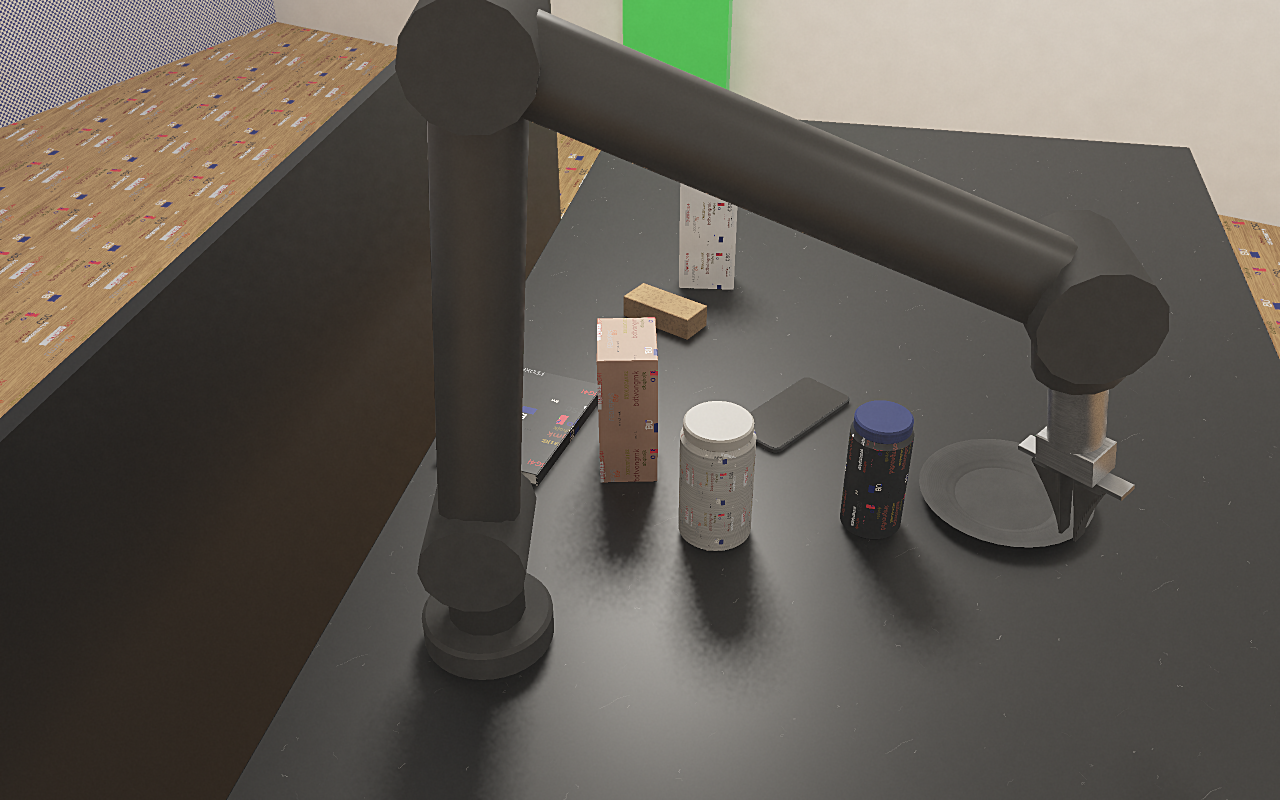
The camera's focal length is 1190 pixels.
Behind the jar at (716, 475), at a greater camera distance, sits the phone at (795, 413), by 0.26 m.
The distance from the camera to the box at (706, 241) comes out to 1.69 m.
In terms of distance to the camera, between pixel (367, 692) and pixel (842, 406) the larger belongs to pixel (842, 406).
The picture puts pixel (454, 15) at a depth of 0.78 m.
